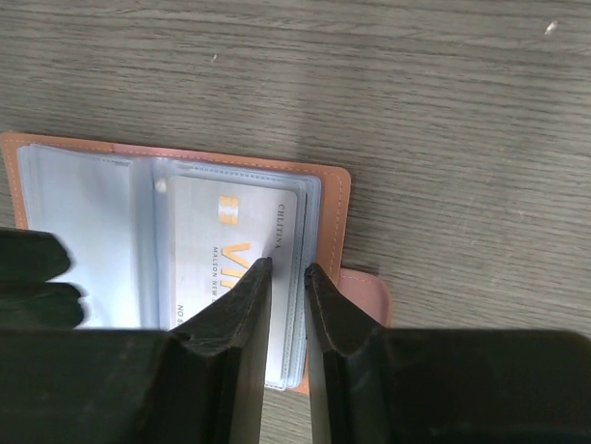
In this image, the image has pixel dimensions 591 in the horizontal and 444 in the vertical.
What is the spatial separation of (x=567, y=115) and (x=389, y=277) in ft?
0.265

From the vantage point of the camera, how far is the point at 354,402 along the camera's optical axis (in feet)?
0.168

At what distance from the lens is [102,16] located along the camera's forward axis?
0.148m

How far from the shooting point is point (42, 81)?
0.162 m

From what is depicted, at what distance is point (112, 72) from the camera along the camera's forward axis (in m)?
0.154

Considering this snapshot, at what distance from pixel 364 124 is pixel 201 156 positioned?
0.066 metres

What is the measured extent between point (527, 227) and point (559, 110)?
0.130 ft

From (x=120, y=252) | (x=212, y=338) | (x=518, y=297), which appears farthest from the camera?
(x=120, y=252)

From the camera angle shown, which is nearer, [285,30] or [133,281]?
[285,30]

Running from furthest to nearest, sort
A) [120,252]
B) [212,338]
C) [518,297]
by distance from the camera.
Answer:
[120,252] > [518,297] > [212,338]

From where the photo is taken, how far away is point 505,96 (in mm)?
123

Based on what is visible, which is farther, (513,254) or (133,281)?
(133,281)

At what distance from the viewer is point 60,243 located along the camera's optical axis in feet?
0.454

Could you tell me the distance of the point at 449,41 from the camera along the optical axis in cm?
12.3

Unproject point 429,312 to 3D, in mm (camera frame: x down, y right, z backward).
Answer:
(36, 53, -149)

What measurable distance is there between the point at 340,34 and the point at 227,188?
0.069 meters

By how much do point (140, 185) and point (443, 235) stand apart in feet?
0.401

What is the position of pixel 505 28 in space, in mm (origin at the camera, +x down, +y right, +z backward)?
(-61, 66, -118)

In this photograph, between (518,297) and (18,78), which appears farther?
(18,78)

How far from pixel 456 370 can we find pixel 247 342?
5.1 cm

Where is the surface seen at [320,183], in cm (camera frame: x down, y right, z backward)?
(-1.4, 0.9, -14.4)

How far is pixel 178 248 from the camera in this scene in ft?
0.525

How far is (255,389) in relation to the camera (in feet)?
0.319
